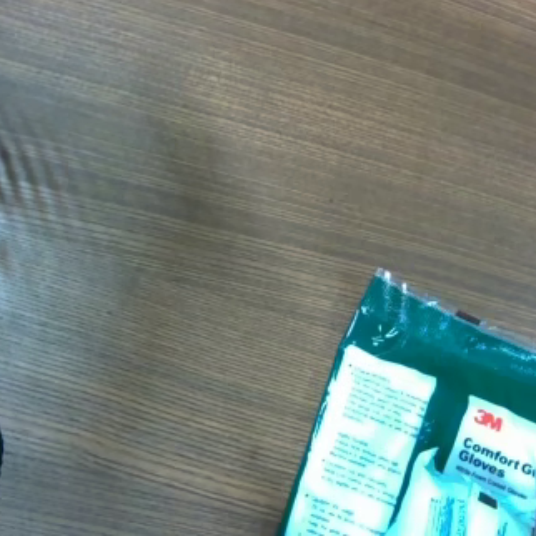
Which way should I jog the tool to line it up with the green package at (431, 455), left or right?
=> Right
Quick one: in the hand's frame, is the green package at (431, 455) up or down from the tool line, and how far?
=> Down by 15.3 cm
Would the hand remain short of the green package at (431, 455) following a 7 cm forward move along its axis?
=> Yes
